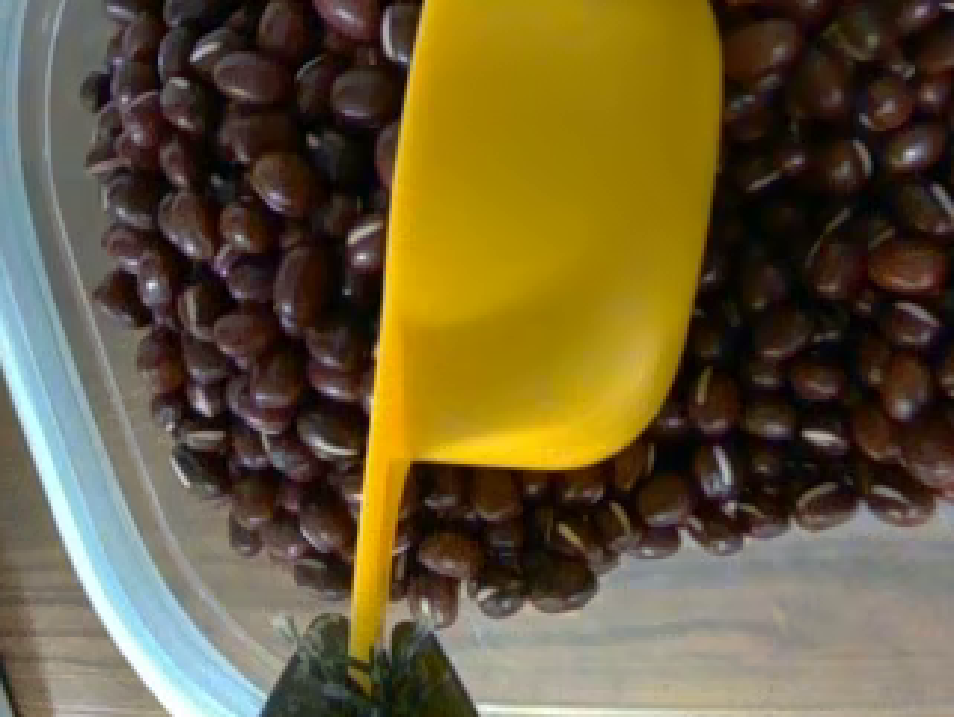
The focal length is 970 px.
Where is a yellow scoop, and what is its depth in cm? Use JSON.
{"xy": [554, 179], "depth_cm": 9.4}
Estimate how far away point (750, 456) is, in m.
0.113
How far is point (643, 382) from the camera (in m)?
0.097
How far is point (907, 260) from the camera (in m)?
0.103
